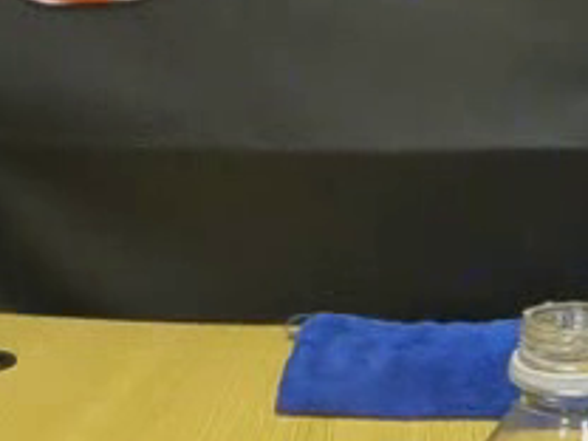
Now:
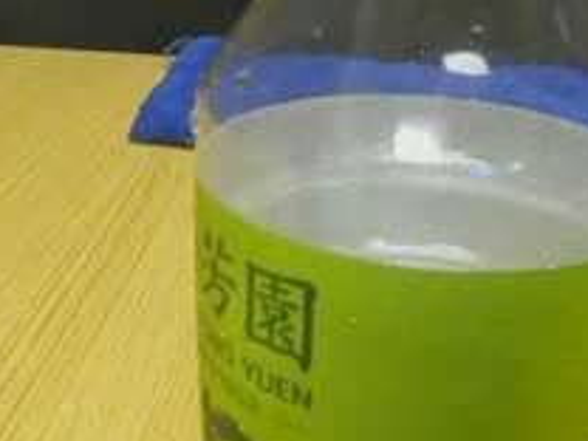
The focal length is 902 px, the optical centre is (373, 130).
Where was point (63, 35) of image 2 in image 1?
[194, 310]
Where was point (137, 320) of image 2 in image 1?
out of view
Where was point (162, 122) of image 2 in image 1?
[302, 397]
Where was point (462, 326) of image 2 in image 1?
out of view
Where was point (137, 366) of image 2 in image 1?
out of view
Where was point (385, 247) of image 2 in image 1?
out of view
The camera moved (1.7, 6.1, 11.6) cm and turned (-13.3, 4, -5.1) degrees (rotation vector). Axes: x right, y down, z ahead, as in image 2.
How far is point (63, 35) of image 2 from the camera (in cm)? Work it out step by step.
Match in image 1: (194, 310)
Lens distortion: too large to triangulate
Depth by eye ≈ 67.0 cm
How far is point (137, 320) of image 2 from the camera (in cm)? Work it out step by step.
Match in image 1: out of view, so can't triangulate
Depth by eye ≈ 29.5 cm
